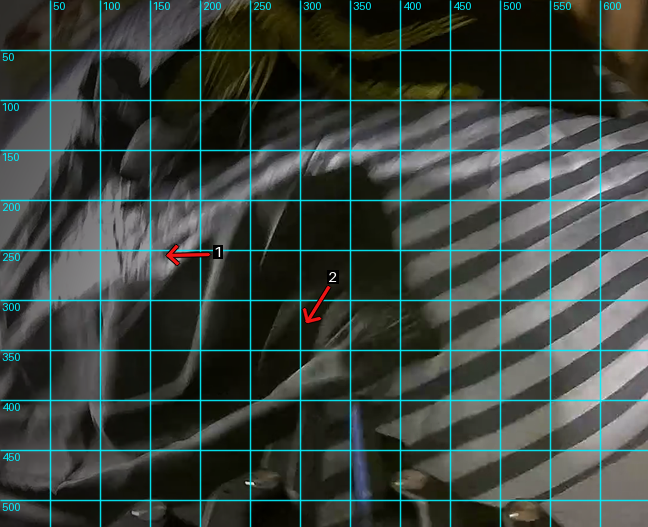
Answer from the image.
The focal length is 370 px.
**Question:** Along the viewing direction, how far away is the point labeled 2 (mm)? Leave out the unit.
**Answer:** 153

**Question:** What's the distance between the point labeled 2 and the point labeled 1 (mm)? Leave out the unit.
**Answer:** 119

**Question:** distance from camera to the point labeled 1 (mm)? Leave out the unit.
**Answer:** 222

